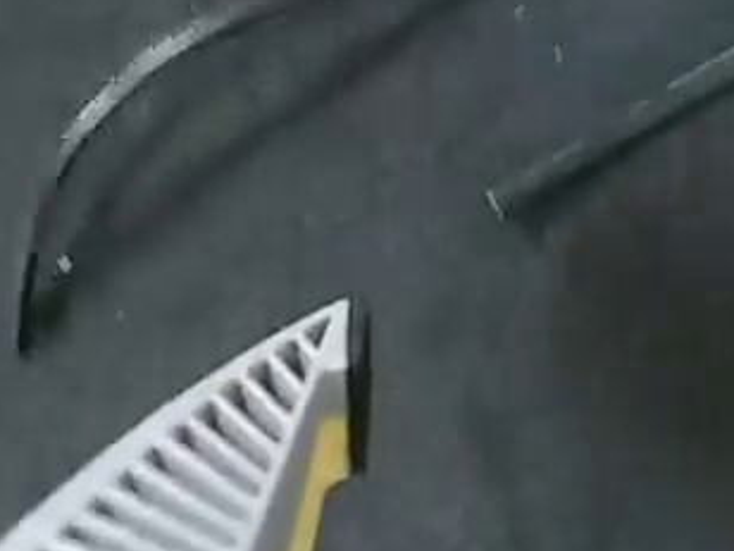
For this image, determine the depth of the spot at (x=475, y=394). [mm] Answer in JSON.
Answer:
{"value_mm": 166}
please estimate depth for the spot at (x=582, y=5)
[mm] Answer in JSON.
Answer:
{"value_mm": 164}
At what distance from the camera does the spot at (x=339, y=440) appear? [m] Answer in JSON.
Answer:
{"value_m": 0.118}
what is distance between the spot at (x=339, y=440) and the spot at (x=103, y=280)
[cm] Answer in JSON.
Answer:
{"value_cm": 8.2}
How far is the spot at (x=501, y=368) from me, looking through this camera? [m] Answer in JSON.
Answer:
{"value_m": 0.165}
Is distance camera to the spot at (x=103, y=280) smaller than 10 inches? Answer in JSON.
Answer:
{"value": true}
